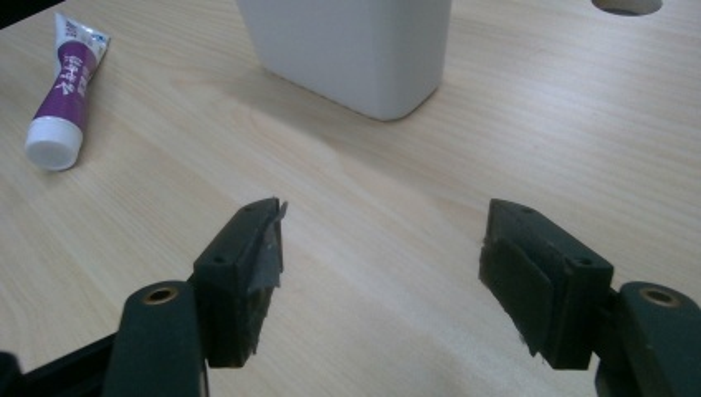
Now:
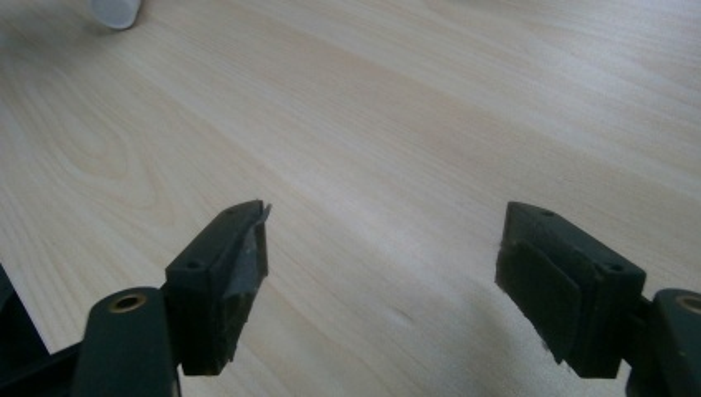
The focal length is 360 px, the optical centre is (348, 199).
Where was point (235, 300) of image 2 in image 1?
on the gripper
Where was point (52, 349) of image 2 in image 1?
out of view
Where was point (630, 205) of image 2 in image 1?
out of view
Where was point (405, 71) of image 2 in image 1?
[316, 250]
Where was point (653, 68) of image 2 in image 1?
hidden
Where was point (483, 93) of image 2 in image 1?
[387, 282]
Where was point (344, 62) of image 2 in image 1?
hidden
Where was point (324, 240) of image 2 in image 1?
out of view
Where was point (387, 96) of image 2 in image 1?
[295, 280]
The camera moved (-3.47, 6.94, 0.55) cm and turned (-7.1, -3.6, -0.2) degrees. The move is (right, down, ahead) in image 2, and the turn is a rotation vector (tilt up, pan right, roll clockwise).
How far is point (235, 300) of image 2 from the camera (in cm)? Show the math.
Same point in image 1: it moves with the camera, so can't triangulate
Depth ≈ 7.8 cm
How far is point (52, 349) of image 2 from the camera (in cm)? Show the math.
Same point in image 1: out of view, so can't triangulate
Depth ≈ 13.8 cm
